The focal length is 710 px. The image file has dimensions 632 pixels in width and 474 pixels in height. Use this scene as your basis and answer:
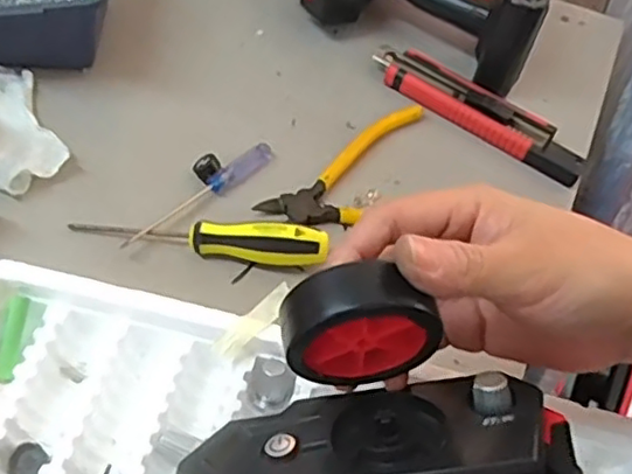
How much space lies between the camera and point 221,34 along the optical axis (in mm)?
549

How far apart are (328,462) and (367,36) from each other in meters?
0.39

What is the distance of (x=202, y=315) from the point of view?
34.5cm

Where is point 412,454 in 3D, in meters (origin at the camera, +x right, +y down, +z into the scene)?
(0.034, 0.077, 0.250)

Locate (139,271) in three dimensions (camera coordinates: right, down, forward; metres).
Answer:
(-0.102, 0.020, 0.401)

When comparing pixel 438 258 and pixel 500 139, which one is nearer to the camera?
pixel 438 258

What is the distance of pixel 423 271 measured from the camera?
0.24 m

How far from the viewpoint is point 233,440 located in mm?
279

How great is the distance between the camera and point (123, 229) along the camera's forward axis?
414 mm

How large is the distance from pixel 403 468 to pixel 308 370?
4.8 cm

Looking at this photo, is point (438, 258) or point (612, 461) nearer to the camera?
point (438, 258)

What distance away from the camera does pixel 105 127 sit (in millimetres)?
475

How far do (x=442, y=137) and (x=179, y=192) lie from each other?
0.19 metres

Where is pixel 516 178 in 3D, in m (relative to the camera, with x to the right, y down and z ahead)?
(0.138, -0.041, 0.500)

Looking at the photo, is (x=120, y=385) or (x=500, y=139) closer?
(x=120, y=385)

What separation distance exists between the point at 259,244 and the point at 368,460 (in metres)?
0.18

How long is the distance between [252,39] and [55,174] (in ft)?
0.64

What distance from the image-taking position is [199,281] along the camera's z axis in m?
0.40

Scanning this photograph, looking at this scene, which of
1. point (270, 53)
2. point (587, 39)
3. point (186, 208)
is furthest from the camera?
point (587, 39)

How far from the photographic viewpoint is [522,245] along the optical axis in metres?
0.26

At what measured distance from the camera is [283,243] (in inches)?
15.98

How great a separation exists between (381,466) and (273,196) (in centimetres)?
22.6

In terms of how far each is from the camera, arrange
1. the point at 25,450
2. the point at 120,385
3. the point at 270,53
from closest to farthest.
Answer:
the point at 25,450, the point at 120,385, the point at 270,53
